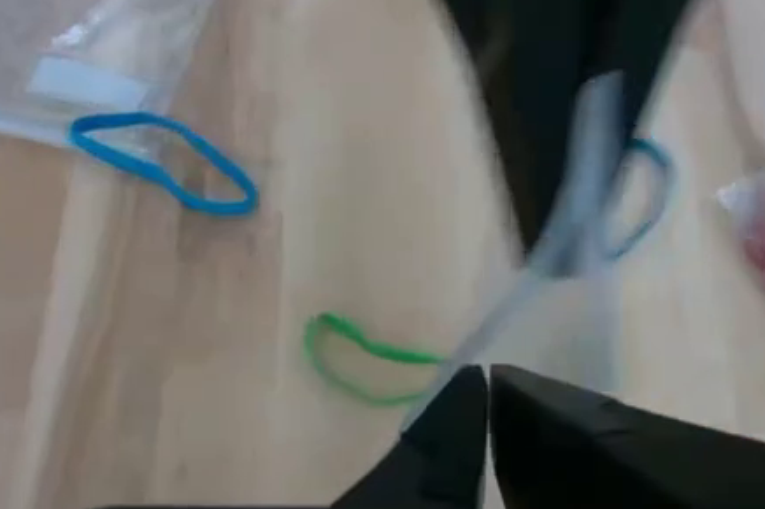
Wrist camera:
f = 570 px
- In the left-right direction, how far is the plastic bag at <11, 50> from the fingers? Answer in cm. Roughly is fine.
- 19 centimetres to the left or so.
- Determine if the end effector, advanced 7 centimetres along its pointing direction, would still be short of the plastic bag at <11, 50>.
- yes
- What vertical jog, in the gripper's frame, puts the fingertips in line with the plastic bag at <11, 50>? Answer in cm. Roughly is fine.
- Shift 7 centimetres up.
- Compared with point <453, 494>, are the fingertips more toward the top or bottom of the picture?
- The fingertips are nearer the top of the picture than point <453, 494>.
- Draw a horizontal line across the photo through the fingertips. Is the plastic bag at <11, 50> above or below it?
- In the photo, the plastic bag at <11, 50> is above the fingertips.
